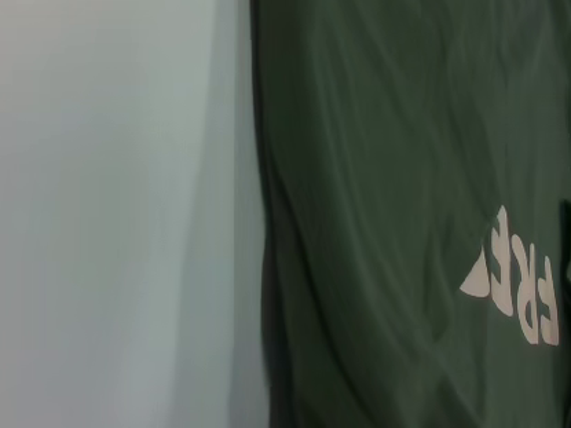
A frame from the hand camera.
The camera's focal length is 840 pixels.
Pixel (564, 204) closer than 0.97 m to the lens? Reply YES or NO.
YES
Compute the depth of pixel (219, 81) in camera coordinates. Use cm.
19.5
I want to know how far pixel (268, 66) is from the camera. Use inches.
8.3
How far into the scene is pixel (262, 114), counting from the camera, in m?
0.210
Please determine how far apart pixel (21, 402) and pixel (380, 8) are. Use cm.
19.3
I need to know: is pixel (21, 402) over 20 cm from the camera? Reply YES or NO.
NO
